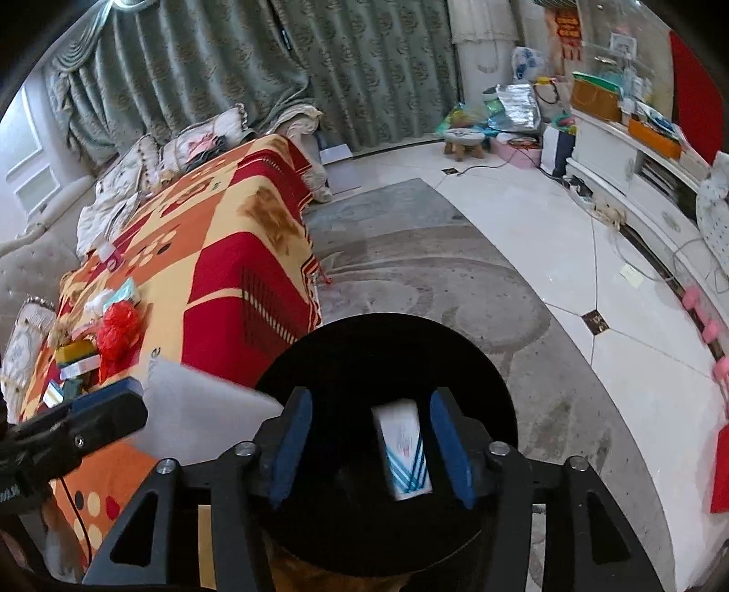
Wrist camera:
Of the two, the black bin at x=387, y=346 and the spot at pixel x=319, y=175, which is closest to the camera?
black bin at x=387, y=346

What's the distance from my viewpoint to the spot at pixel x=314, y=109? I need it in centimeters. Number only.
109.7

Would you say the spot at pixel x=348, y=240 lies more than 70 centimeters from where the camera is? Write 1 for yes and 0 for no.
1

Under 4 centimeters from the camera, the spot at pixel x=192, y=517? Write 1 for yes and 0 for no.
0

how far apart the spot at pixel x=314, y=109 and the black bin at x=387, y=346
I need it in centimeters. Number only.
142.0

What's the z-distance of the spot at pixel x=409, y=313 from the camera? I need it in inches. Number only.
32.8

